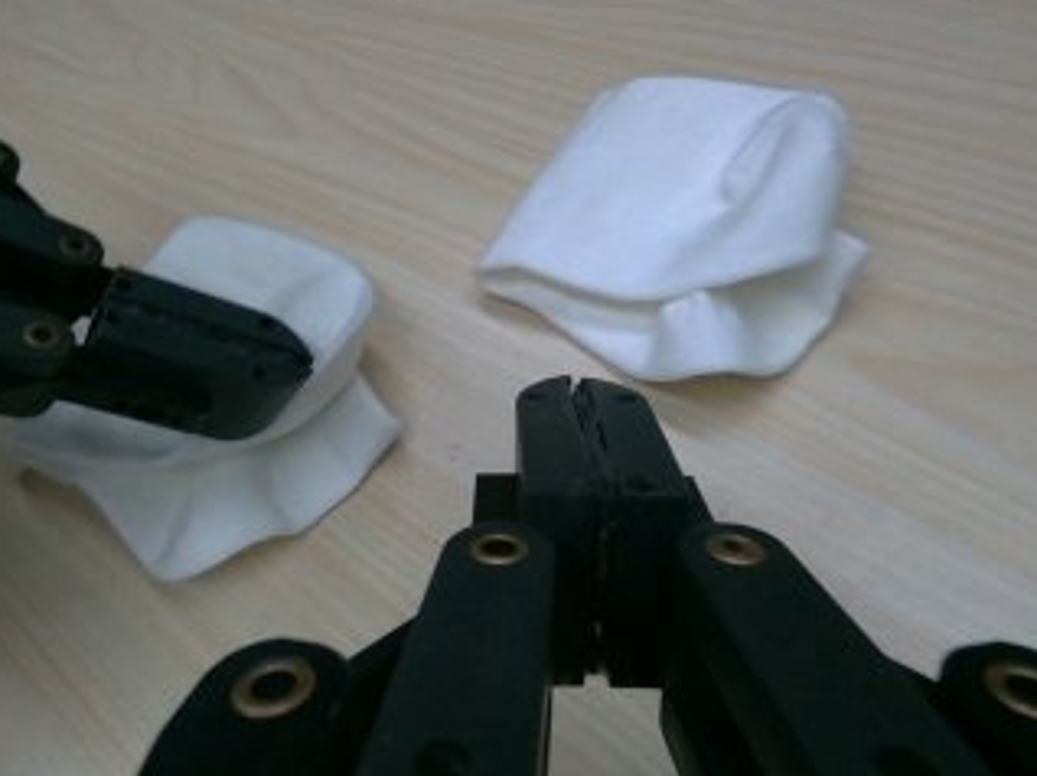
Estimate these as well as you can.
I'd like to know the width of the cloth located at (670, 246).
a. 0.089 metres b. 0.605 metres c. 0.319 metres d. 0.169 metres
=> a.
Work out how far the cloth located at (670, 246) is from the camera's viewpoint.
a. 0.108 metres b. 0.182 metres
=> b.
